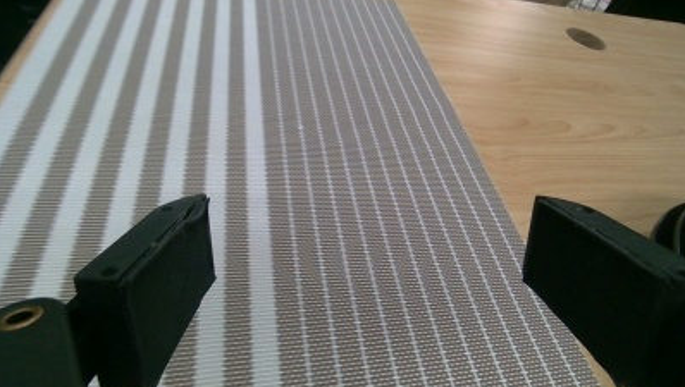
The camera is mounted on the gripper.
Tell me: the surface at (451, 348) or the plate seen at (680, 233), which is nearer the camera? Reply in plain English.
The closer one is the surface at (451, 348).

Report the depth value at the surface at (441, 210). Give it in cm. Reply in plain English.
The camera is 23.0 centimeters from the surface at (441, 210).

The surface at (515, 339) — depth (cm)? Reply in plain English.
Depth: 18.7 centimeters.

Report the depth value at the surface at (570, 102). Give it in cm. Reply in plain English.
It's 35.1 centimeters away.

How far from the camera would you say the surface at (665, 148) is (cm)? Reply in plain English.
Depth: 33.5 centimeters.

